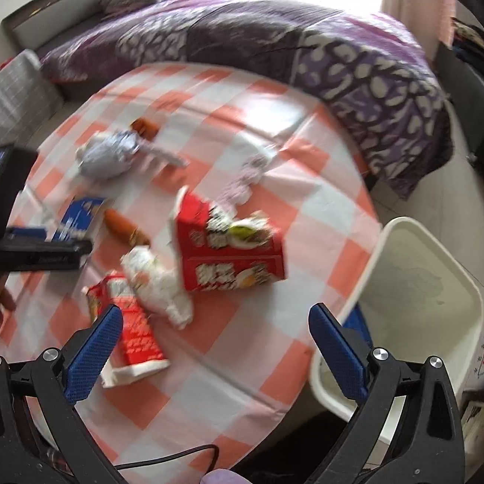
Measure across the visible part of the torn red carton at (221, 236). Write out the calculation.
True size: about 8.2 cm
Edges: (172, 240), (280, 232)
Apparent size = sqrt((280 - 172)^2 + (240 - 232)^2) = 108 px
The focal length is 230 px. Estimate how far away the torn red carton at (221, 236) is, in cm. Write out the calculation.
Depth = focal length * true size / apparent size = 230 * 8.2 / 108 = 17.5 cm
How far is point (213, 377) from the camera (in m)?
0.177
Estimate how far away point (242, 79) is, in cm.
33.0
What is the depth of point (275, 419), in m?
0.156
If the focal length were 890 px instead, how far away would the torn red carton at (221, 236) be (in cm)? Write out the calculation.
Depth = focal length * true size / apparent size = 890 * 8.2 / 108 = 67.6 cm
